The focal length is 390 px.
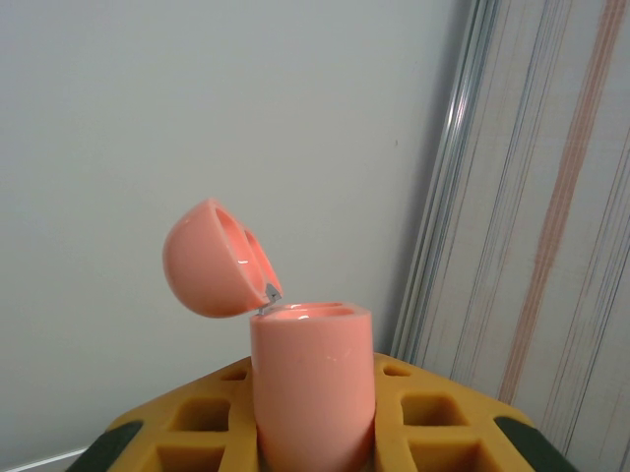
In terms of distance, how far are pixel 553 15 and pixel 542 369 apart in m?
0.694

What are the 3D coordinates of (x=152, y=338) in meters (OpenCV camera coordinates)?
(-0.258, 0.167, 0.621)

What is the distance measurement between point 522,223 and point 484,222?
0.078 metres

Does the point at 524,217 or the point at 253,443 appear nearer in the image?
the point at 253,443

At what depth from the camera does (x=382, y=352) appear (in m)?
1.038

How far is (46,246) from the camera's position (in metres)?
0.501

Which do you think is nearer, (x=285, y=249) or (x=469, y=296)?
(x=285, y=249)

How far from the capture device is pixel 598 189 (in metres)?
0.683

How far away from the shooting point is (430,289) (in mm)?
935

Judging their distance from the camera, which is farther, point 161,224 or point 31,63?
point 161,224

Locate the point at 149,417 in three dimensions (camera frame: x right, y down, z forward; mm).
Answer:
(-29, 32, 68)

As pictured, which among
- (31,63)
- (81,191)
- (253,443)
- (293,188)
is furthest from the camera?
(293,188)

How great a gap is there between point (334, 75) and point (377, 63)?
0.395 ft

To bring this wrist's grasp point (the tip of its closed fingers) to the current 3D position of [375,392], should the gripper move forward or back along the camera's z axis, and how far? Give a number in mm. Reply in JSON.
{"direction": "back", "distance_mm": 22}

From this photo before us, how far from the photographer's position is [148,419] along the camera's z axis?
0.068 m

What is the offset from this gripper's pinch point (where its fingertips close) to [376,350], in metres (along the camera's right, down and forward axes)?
(0.170, 0.269, 0.925)

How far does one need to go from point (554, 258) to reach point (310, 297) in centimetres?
48.5

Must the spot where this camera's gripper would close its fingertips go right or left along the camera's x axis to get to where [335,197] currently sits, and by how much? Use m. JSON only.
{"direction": "right", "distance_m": 0.047}

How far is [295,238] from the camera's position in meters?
0.759

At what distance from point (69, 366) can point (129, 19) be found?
0.487m

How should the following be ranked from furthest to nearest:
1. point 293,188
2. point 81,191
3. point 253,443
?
point 293,188, point 81,191, point 253,443

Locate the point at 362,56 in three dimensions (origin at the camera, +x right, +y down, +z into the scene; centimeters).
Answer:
(10.0, -35.2, 75.3)

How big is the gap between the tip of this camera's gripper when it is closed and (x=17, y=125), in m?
0.531

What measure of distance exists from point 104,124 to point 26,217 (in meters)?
0.154

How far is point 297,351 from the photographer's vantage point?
6.1 cm

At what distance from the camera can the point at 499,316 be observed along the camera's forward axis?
80.6 cm

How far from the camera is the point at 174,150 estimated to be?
0.574 m
